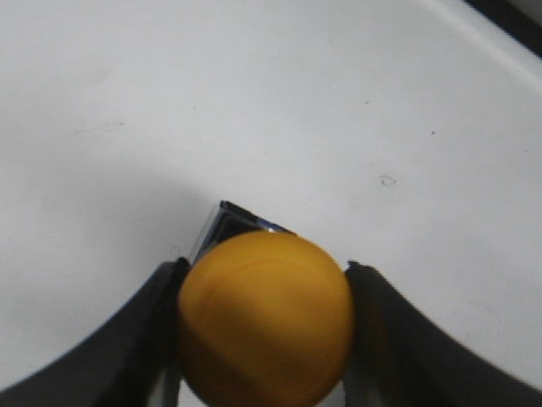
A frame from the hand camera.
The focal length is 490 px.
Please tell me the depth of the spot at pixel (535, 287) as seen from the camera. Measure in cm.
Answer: 29.8
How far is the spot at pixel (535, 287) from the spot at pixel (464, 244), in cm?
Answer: 5.2
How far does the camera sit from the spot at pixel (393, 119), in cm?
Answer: 28.0
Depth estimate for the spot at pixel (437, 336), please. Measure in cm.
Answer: 8.9
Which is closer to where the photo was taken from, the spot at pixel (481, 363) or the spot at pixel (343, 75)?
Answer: spot at pixel (481, 363)
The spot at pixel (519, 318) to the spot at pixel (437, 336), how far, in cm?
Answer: 24.1
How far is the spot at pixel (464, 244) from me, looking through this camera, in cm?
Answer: 28.9
